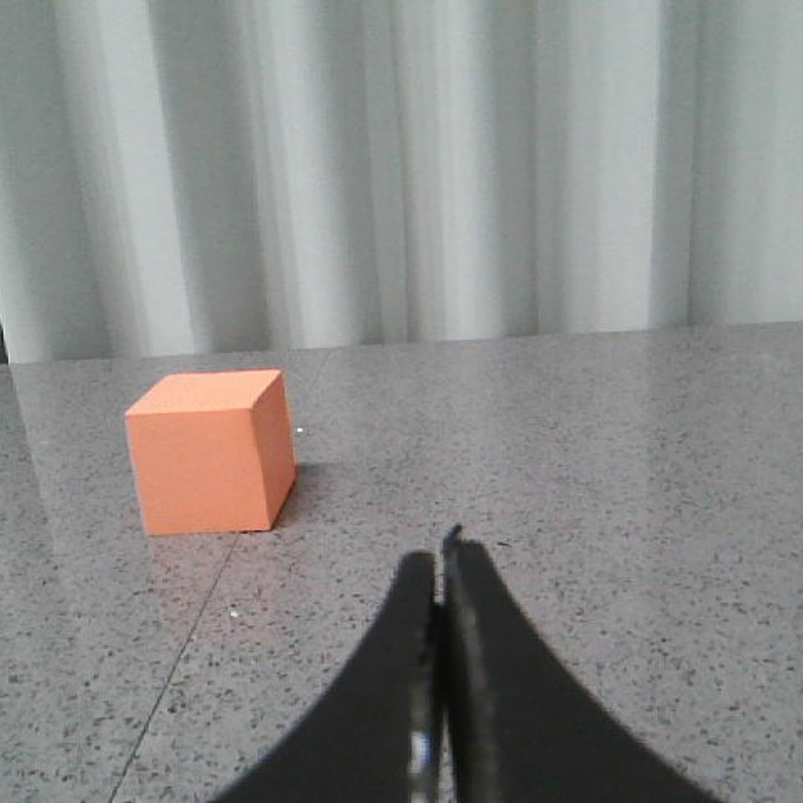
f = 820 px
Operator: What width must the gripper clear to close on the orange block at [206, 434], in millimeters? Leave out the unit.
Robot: 81
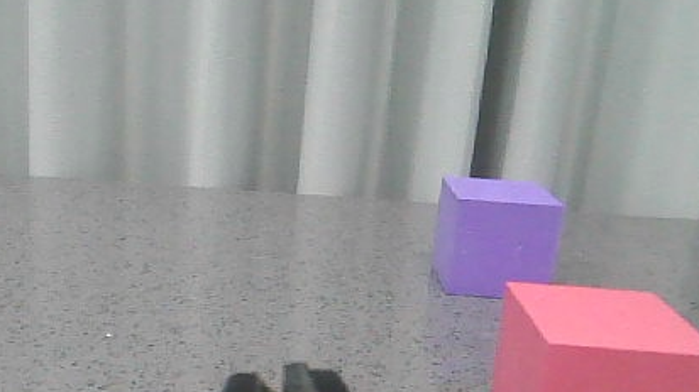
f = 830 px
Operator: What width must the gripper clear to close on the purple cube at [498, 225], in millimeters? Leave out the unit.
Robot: 70
